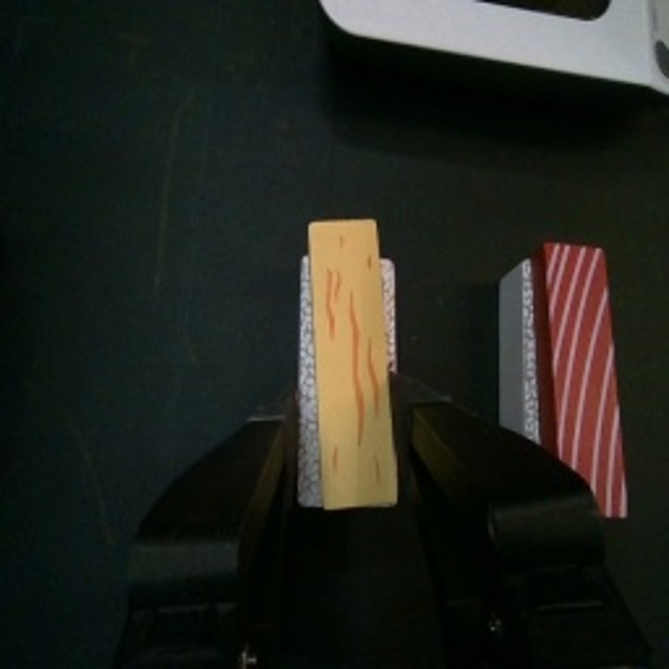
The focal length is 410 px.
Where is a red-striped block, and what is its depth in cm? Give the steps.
Pixel: (576, 341)
Endpoints: (539, 384), (615, 377)
Size in pixels = √((615 - 539)² + (384 - 377)²) = 76 px
Real size ≈ 2.6 cm
Depth = focal length × real size / size in pixels = 410 × 2.6 / 76 = 14.0 cm
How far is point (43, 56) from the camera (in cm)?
17.6
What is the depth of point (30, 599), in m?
0.15
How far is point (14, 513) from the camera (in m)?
0.15
